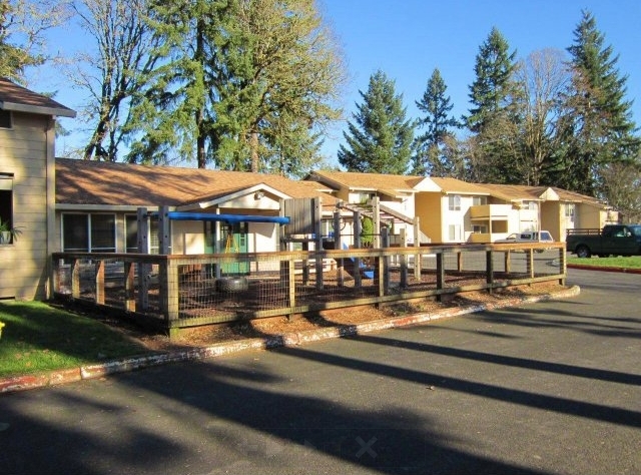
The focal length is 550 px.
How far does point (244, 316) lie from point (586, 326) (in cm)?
610

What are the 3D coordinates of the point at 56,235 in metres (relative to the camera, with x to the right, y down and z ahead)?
(-6.39, -0.04, 13.38)

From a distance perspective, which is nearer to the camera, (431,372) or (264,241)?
(431,372)

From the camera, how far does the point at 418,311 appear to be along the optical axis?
11.3m

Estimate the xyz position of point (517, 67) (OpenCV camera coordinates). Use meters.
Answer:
(21.51, -18.55, 60.41)

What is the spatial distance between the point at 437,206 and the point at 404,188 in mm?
6322

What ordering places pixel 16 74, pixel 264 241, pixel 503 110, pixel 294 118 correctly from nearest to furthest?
pixel 264 241, pixel 16 74, pixel 294 118, pixel 503 110

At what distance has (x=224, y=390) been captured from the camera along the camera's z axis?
637 centimetres

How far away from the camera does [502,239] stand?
48969mm

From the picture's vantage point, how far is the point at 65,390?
6.53 m

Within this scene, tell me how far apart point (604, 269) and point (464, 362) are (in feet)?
57.5

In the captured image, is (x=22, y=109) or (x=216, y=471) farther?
(x=22, y=109)

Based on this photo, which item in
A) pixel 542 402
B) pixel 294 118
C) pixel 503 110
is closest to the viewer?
pixel 542 402

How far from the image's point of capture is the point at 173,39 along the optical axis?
34.6 meters

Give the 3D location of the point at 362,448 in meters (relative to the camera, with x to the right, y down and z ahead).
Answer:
(0.34, 1.72, 4.50)

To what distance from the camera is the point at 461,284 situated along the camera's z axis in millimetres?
14000

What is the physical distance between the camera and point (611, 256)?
30.7 metres

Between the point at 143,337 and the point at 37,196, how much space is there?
6.27 metres

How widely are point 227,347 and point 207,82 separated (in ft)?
103

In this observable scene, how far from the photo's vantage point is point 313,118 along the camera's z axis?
3716cm

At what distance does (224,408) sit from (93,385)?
207 centimetres

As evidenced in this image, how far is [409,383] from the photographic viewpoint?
6.47 metres

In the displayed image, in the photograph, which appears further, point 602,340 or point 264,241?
point 264,241
